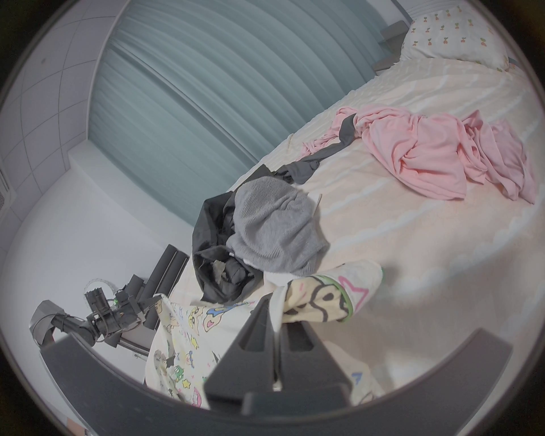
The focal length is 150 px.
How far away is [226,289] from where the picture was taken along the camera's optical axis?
256 millimetres

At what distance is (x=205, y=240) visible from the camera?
308 millimetres

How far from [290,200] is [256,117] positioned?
3.855 feet

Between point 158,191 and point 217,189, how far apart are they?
98.8cm

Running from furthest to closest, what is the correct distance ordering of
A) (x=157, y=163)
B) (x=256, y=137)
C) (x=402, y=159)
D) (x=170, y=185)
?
1. (x=170, y=185)
2. (x=157, y=163)
3. (x=256, y=137)
4. (x=402, y=159)

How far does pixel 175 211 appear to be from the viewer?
6.767ft

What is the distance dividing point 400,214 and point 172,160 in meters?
2.009

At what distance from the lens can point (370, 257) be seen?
146mm

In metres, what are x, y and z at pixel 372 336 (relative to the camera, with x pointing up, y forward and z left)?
(-0.105, 0.092, -0.090)

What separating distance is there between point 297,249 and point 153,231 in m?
2.381

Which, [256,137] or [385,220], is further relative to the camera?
[256,137]

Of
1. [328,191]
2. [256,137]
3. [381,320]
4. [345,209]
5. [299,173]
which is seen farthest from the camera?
[256,137]

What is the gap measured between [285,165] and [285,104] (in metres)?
0.992

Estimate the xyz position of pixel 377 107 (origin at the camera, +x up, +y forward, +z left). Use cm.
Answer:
(20.7, 19.5, -19.7)

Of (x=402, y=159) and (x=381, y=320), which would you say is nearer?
(x=381, y=320)

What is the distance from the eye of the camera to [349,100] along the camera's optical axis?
536mm

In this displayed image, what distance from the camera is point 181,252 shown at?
78.92 inches

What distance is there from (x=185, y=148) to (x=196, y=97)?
0.564 metres

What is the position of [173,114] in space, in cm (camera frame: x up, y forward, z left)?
(102.7, 108.1, 96.5)

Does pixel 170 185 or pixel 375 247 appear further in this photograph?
pixel 170 185

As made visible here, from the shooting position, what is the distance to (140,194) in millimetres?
1755

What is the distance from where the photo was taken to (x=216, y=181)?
1.651 meters

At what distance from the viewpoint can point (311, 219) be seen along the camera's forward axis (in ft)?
0.773
